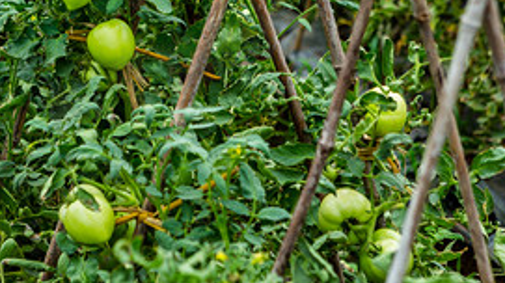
* **further back: the spot at 21,47 or the spot at 79,211:** the spot at 21,47
* **farther of the spot at 174,41 and the green tomato at 88,216:** the spot at 174,41
* **the spot at 66,131 z-depth:** 1.43 m
* **the spot at 79,211 ↔ the spot at 66,131 distance:** 0.14 m
